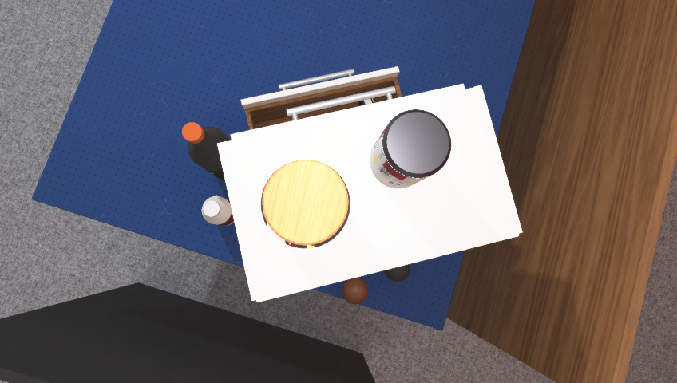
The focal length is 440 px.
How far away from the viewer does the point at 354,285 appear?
91.1 centimetres

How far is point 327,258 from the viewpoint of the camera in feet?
1.792

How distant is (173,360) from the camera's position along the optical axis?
106.9cm

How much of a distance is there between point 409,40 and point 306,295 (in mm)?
1151

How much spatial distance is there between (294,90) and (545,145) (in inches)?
28.34

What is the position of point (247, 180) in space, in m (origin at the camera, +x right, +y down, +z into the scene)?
(-0.115, -0.014, 0.550)

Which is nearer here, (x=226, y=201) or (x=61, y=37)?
(x=226, y=201)

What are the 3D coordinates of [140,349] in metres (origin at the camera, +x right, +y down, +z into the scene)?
(-0.488, 0.388, 1.071)

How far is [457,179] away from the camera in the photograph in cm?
56.8

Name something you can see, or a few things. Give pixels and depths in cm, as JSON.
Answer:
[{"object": "ball", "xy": [354, 290], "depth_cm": 90.6}, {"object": "bottle", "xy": [205, 147], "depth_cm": 72.8}, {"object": "jar", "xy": [305, 203], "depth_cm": 40.5}]

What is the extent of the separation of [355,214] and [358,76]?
41.1 centimetres

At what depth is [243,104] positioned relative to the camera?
853mm

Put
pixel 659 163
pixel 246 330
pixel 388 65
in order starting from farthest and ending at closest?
pixel 246 330, pixel 388 65, pixel 659 163

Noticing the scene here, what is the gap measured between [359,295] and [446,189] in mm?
418

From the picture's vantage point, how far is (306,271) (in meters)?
0.543

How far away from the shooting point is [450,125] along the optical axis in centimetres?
57.5

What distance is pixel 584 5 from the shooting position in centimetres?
121.0

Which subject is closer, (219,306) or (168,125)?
(168,125)
